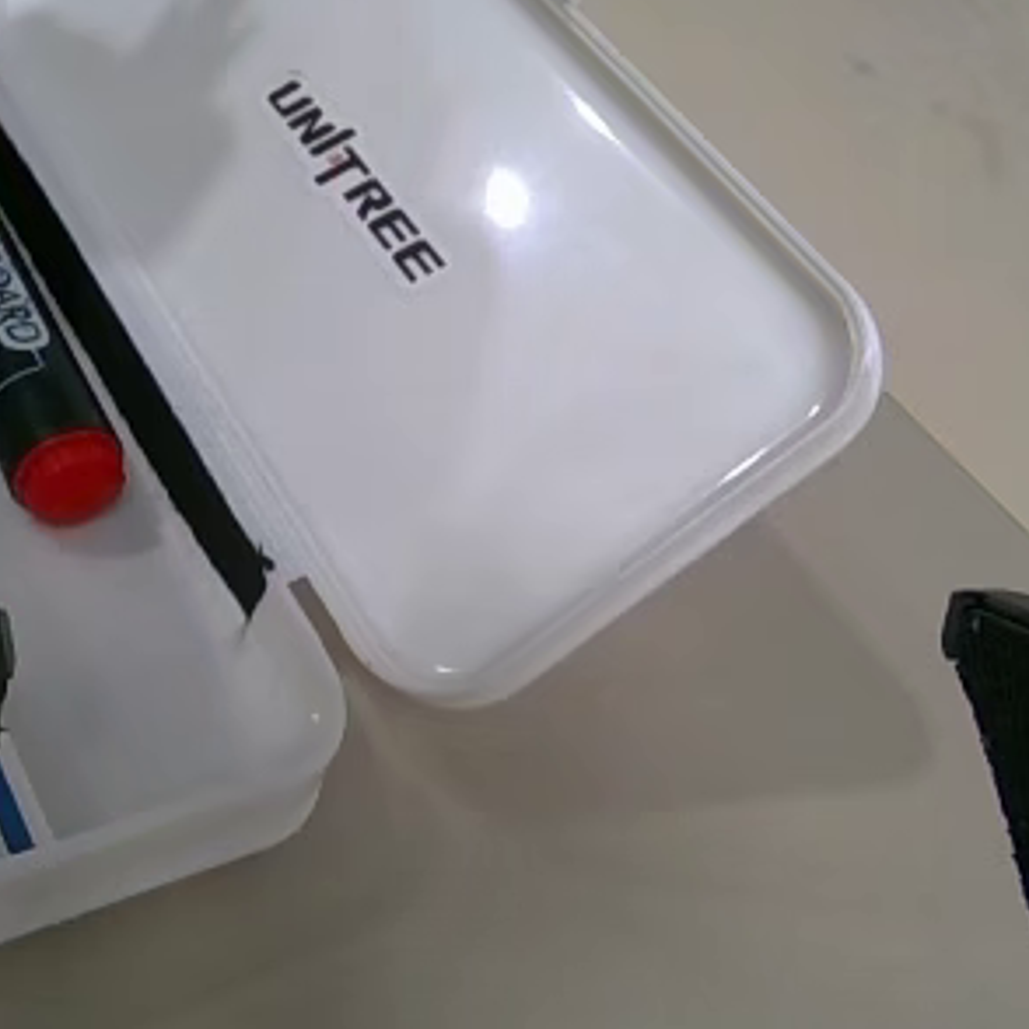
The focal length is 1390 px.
<question>Scanned at equal distance, which of the red cap at pixel (x=64, y=481) or the lid would fill more pixels of a time-of-flight sensor's image?
[a] the lid [b] the red cap</question>
<answer>[a] the lid</answer>
<question>In standard image pixel coordinates, would the check x(the red cap at pixel (x=64, y=481)) > x(the lid) pass?
[a] no [b] yes</question>
<answer>[a] no</answer>
<question>If held right in front of the wrist camera, which would block less of the view, the lid or the red cap at pixel (x=64, y=481)?
[a] the red cap [b] the lid</question>
<answer>[a] the red cap</answer>
<question>If you trim the photo inward from its left edge, which gets cut off first, the lid or the red cap at pixel (x=64, y=481)?
[a] the red cap [b] the lid</question>
<answer>[a] the red cap</answer>
